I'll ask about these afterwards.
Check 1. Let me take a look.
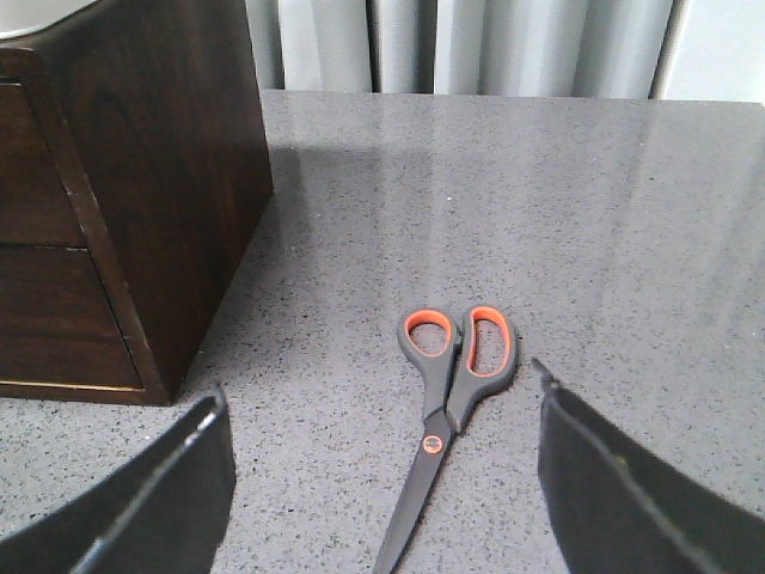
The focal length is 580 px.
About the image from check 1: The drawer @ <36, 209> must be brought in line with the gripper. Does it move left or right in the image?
right
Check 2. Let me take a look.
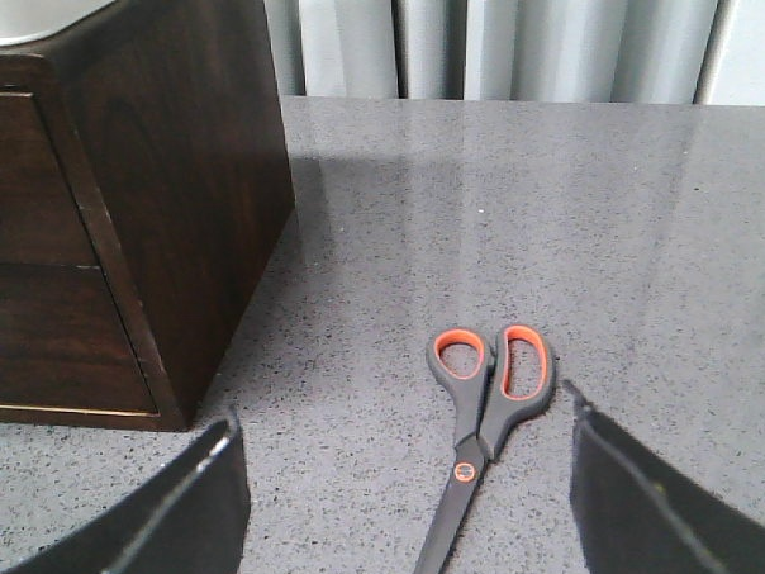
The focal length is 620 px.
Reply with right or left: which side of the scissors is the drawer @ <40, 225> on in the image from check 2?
left
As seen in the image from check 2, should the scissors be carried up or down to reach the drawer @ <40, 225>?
up
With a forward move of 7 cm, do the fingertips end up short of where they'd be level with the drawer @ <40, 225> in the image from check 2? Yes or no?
yes
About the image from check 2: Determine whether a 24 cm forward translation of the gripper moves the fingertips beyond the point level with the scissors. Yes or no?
yes
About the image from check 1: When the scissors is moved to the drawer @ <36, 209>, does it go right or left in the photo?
left
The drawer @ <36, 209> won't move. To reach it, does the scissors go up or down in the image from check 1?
up
